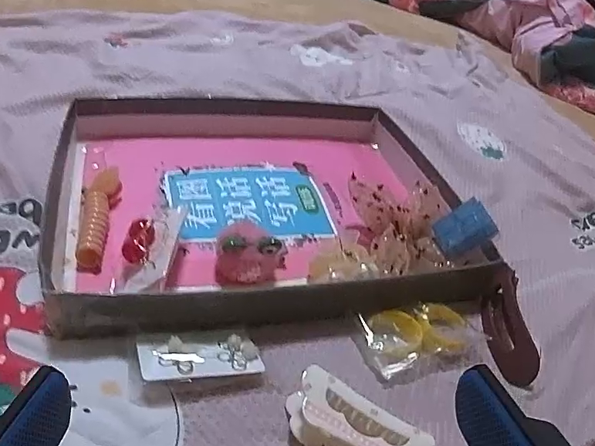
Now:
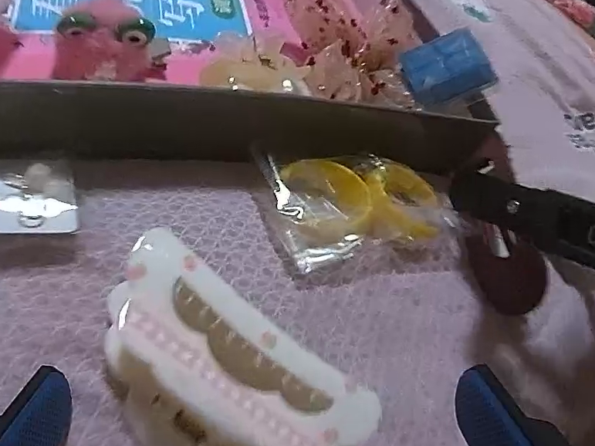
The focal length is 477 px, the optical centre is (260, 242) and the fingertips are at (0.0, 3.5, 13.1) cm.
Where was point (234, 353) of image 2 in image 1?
[357, 421]
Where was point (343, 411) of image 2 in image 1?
[414, 443]
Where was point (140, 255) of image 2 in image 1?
[307, 379]
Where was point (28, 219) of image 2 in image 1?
[238, 366]
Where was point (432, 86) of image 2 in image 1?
[454, 246]
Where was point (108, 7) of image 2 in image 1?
[248, 230]
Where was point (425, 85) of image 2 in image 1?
[449, 246]
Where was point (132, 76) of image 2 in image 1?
[269, 272]
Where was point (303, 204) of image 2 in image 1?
[382, 340]
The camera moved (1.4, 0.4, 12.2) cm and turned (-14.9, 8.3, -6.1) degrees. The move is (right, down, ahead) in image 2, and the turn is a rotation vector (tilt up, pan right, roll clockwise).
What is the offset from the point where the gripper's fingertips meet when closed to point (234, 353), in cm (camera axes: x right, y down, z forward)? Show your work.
Same point in image 1: (357, 421)
Lens distortion: too large to triangulate
Estimated depth ≈ 11.1 cm
Right of the camera = (x - centre x) × depth / focal length = (234 - 260) × 11.1 / 477 = -0.6 cm
Down from the camera = (y - centre y) × depth / focal length = (353 - 242) × 11.1 / 477 = 2.6 cm
Offset = (right, down, depth) - fingertips = (-0.6, 2.6, 11.1) - (0.0, 3.5, 13.1) = (-0.6, -0.9, -2.0) cm
Between the fingers? maybe
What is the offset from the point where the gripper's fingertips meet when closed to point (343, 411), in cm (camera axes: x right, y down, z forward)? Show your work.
Same point in image 1: (414, 443)
Lens distortion: too large to triangulate
Estimated depth ≈ 11.2 cm
Right of the camera ≈ 2.1 cm
Down from the camera ≈ 4.2 cm
Offset = (right, down, depth) - fingertips = (2.1, 4.2, 11.2) - (0.0, 3.5, 13.1) = (2.1, 0.7, -1.9) cm
Between the fingers? maybe
